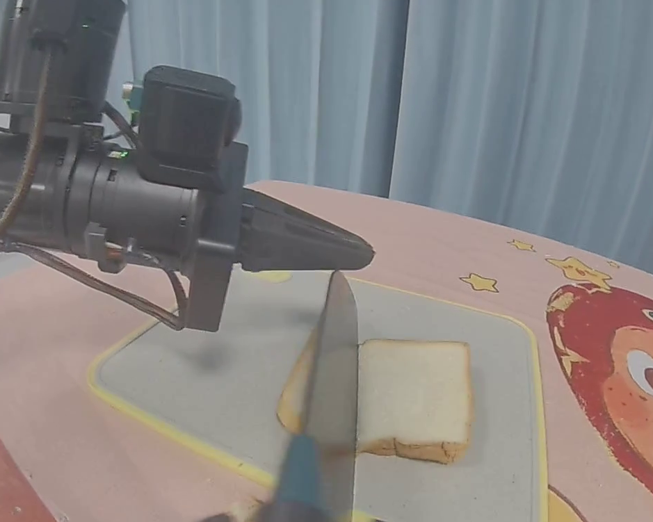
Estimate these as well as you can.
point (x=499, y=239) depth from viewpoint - 44.5 cm
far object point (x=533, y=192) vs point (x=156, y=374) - Point (x=533, y=192)
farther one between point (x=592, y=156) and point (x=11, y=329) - Point (x=592, y=156)
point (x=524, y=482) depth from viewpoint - 13.4 cm
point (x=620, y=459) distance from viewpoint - 14.6 cm
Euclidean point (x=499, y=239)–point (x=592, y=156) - 54.3 cm
